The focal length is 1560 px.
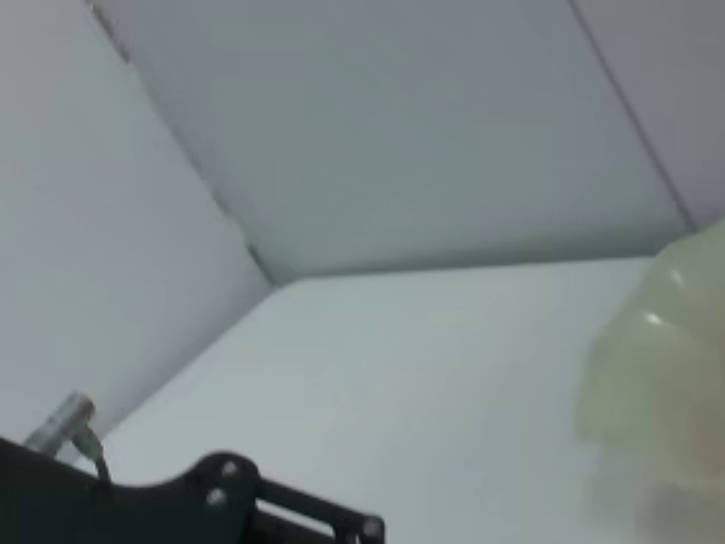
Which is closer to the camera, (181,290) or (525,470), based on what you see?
(525,470)

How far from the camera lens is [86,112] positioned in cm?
103.1

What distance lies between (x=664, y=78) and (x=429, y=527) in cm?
23.6

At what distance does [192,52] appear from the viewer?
99.4 cm

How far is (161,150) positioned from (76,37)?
3.76 inches

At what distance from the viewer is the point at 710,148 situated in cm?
73.8

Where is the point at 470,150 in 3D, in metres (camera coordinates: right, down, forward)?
(0.060, -0.067, 0.862)

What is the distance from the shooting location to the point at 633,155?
0.776 m

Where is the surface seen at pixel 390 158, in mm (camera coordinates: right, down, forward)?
(17, -67, 917)

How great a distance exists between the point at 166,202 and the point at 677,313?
1.718 feet

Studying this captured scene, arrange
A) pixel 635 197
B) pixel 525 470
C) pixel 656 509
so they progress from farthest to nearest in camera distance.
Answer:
pixel 635 197 → pixel 525 470 → pixel 656 509

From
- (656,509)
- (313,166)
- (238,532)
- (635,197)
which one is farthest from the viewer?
(313,166)

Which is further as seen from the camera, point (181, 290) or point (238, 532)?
point (181, 290)

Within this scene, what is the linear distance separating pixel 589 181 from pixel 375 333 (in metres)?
0.165

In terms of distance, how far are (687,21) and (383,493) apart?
0.253 m

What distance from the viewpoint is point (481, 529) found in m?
0.644

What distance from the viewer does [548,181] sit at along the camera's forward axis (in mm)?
833

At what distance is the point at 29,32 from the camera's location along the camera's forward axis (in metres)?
1.010

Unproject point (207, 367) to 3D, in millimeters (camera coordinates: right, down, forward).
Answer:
(-101, 62, 1012)

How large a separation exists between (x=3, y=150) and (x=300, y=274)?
219mm

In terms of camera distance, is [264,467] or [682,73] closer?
[682,73]

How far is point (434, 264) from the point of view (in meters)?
0.956

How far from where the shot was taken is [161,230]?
1.062 metres
